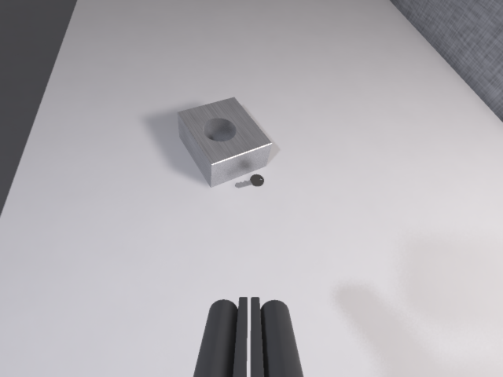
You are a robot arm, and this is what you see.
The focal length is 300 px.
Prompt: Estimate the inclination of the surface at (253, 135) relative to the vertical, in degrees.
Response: 90°

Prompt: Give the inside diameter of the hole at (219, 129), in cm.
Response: 4 cm

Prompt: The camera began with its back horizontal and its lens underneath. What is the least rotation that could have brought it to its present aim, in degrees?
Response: 37°

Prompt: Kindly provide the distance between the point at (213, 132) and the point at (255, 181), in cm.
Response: 9 cm

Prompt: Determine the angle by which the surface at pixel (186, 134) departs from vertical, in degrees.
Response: 1°

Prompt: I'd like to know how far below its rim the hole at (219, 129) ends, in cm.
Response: 4 cm

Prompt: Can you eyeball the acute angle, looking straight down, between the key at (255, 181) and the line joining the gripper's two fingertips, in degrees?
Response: 32°

